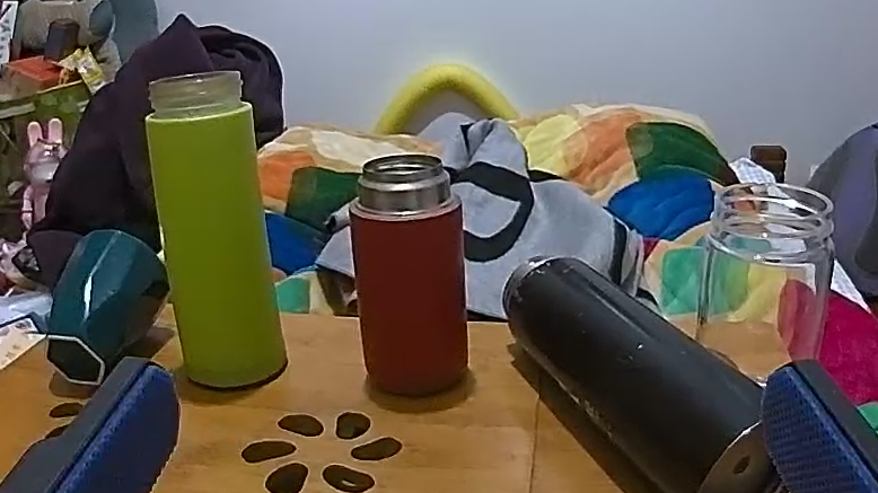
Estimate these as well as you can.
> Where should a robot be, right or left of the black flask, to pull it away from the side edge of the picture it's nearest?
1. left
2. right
1.
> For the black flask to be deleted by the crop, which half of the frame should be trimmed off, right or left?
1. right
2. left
1.
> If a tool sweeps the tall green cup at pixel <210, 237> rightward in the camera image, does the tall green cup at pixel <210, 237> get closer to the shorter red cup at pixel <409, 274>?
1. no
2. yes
2.
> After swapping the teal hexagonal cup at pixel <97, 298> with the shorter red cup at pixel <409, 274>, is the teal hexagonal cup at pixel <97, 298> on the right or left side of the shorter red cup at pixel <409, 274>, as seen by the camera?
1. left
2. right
2.
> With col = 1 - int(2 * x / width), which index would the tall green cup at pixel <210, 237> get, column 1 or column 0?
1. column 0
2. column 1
2.
